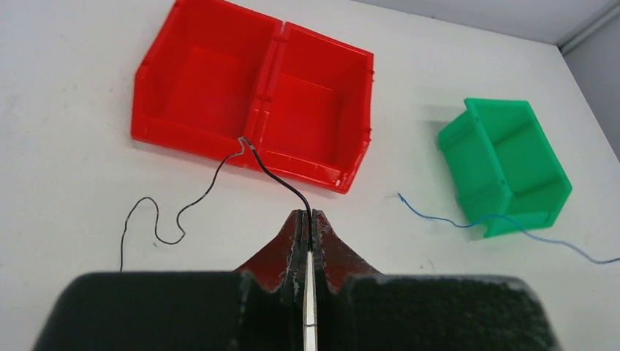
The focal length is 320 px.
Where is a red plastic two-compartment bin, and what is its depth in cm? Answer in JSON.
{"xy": [242, 74], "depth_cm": 41.8}
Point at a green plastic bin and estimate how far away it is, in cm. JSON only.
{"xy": [496, 161], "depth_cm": 38.9}
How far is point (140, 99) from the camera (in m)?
0.30
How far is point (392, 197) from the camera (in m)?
0.42
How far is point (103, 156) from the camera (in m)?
0.33
